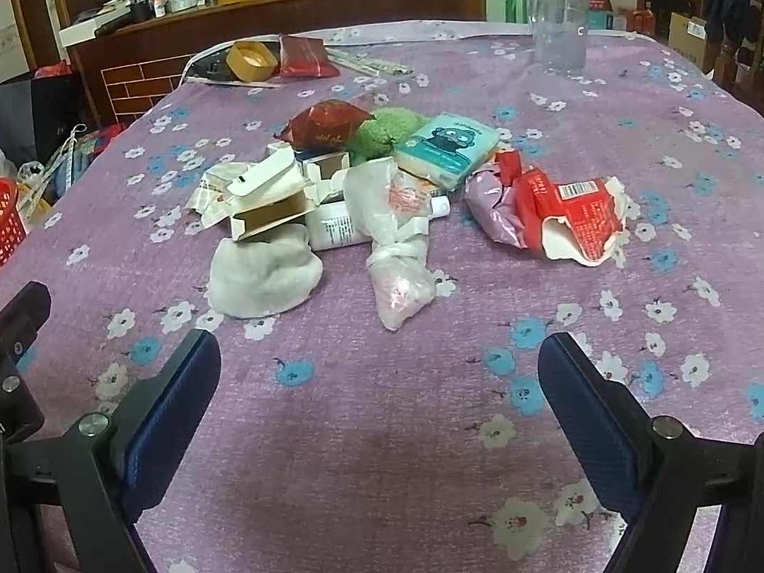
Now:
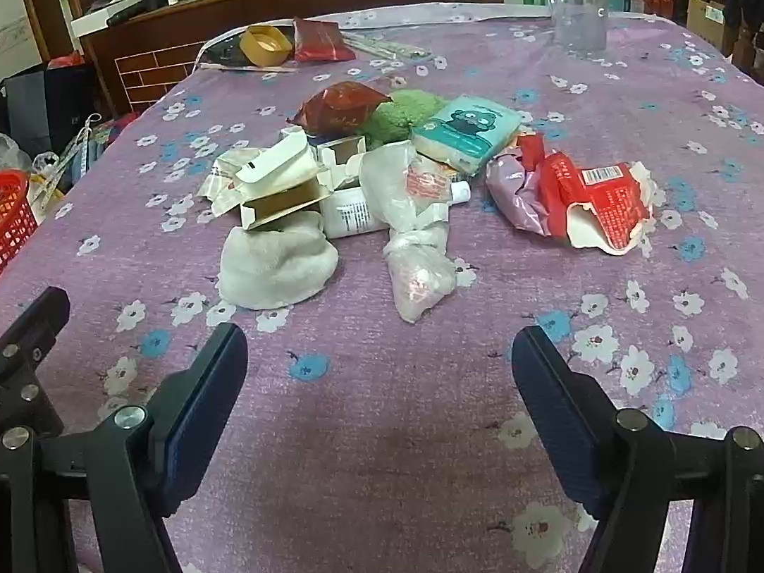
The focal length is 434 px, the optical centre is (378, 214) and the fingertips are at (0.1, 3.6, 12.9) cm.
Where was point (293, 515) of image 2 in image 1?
[281, 512]
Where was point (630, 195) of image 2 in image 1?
[605, 209]
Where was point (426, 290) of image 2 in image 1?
[406, 300]
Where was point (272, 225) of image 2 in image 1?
[260, 237]
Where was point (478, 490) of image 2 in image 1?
[458, 487]
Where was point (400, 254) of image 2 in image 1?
[382, 265]
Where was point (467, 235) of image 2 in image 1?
[446, 248]
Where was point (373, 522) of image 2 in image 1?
[358, 518]
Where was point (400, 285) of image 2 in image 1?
[382, 295]
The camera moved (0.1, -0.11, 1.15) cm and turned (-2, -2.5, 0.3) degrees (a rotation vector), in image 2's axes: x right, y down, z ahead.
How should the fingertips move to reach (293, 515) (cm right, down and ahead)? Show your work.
Match in image 1: (281, 512)
Lens distortion: significant, but it mostly cancels in the depth
Without the rotation = (281, 512) rotated by (2, 2.5, -0.3) degrees = (304, 488)
Shift in y = 488 - 515 = -27 px
Pixels from centre = 488 - 214 = 274 px
Depth = (focal length · move down - pixels from centre · move ahead) / shift = (434 · (-0.11) - 274 · 1.15) / (-27) = (-47.74 - 315.1) / (-27) = -362.84 / (-27) = 13.4 cm
Right of the camera ≈ -3.2 cm
Down from the camera ≈ 11.5 cm
Offset = (right, down, depth) - fingertips = (-3.2, 11.5, 13.4) - (0.1, 3.6, 12.9) = (-3.3, 7.9, 0.5) cm
Would closing now pinch that exact spot? no
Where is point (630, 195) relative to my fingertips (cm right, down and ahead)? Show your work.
Match in image 1: (605, 209)
Lens distortion: too large to triangulate
Depth ≈ 25.8 cm
Right of the camera ≈ 17.1 cm
Down from the camera ≈ -1.3 cm
Offset = (right, down, depth) - fingertips = (17.1, -1.3, 25.8) - (0.1, 3.6, 12.9) = (17.0, -4.9, 12.9) cm
Would closing now pinch that exact spot? no
